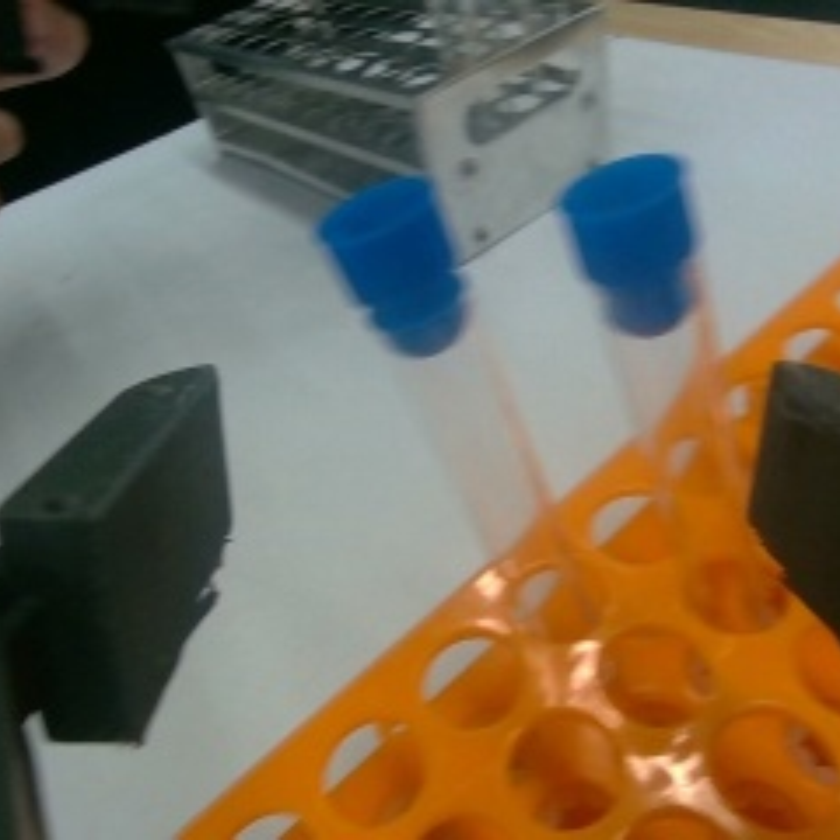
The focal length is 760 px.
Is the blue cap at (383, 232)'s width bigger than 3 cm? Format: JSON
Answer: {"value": false}
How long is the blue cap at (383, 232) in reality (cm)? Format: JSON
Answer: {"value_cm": 2.3}
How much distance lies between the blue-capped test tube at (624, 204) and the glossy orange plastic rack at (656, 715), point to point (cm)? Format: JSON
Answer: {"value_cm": 8.7}
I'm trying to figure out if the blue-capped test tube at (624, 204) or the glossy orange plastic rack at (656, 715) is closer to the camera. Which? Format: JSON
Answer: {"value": "blue-capped test tube"}
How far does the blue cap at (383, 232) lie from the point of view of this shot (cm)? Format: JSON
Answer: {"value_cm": 9.0}
